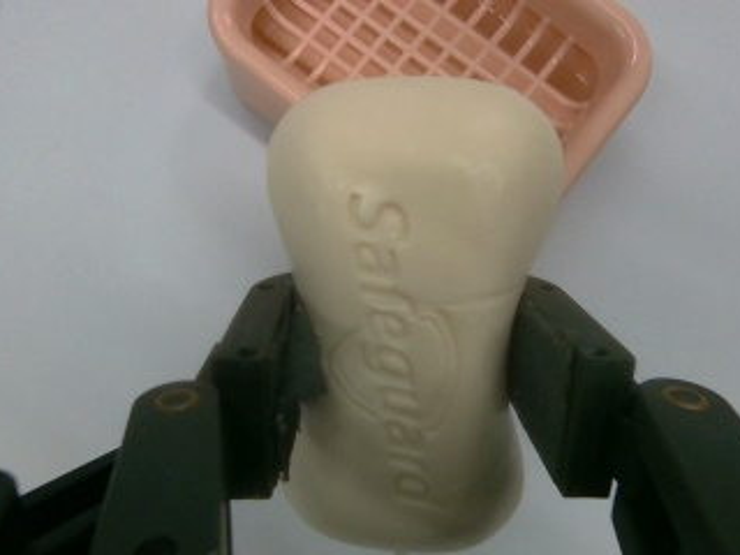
<question>Estimate the true distance between the pink soap dish at (607, 70) and the point at (449, 521).</question>
<answer>13.7 cm</answer>
<question>Is the point at (572, 278) nearer the camera than the point at (449, 521), or is it the reverse?</question>
<answer>The point at (449, 521)</answer>
<question>So how far away from us is the point at (479, 442) in this picture?</question>
<answer>9.0 cm</answer>
<question>How far away does the point at (188, 419) sit from the point where this was shot?</question>
<answer>6.3 cm</answer>
<question>In terms of distance from the camera, by what margin does the point at (699, 366) exceed the point at (657, 405)?</question>
<answer>11.0 cm</answer>
<question>So how far away from us is the pink soap dish at (607, 70) in this picture?</question>
<answer>15.5 cm</answer>
